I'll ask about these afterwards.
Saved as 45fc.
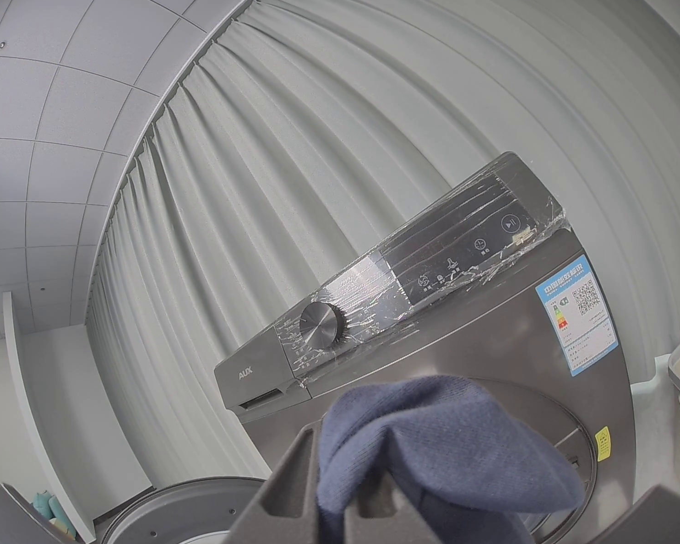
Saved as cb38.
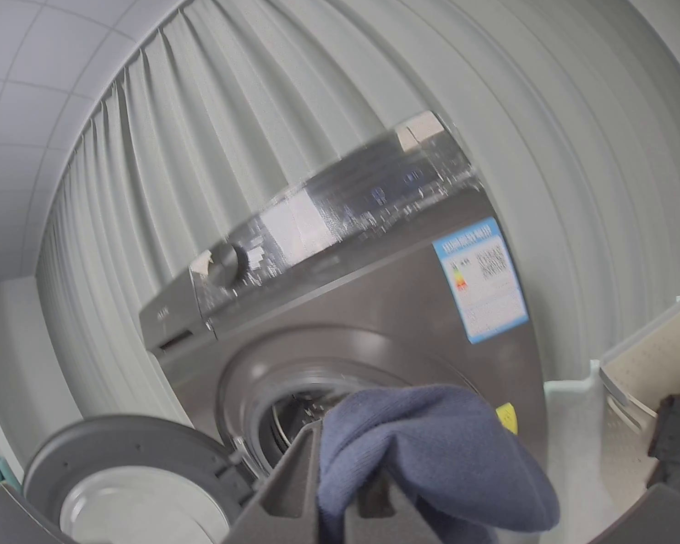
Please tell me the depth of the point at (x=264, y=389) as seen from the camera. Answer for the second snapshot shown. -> Approximately 31.1 centimetres.
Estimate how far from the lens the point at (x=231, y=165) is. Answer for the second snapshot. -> Maybe 91.2 centimetres.
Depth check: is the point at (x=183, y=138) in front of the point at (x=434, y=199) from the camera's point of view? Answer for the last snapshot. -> No
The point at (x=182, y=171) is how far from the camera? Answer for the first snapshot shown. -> That's 127.0 centimetres.
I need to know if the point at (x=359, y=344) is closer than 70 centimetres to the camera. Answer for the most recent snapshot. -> Yes
